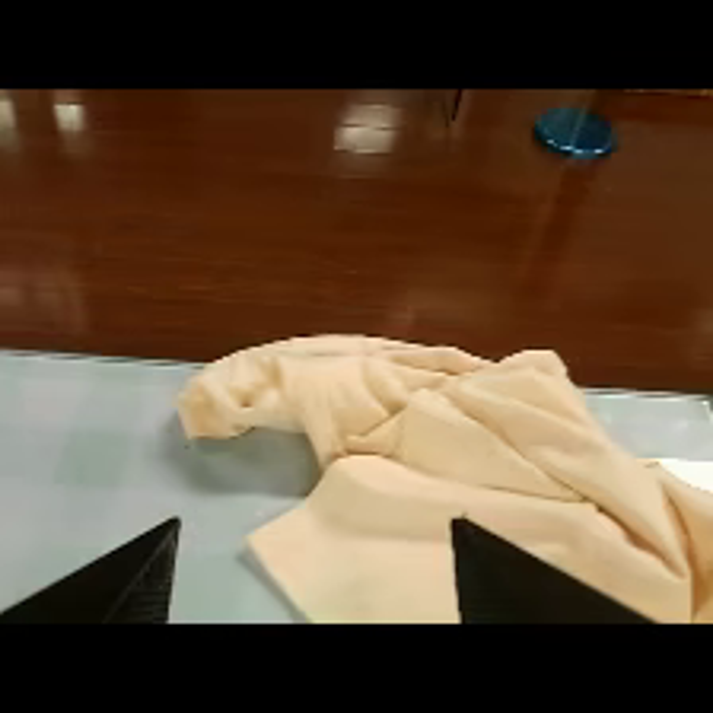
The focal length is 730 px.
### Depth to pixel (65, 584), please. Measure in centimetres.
approx. 15 centimetres

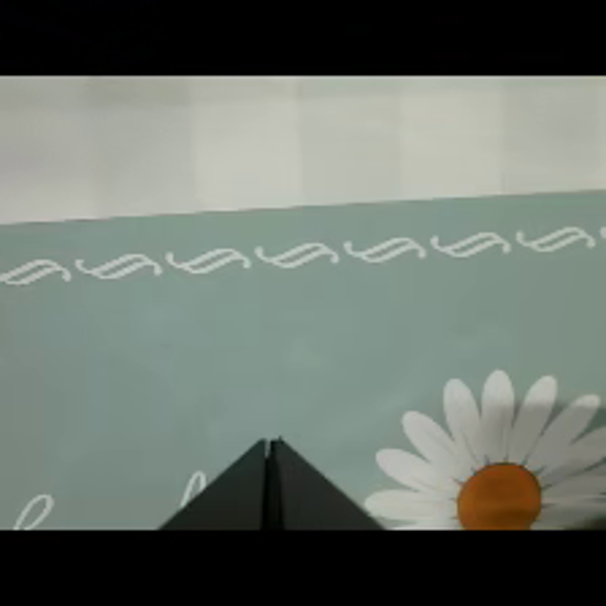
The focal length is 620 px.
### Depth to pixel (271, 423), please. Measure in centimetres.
approx. 28 centimetres

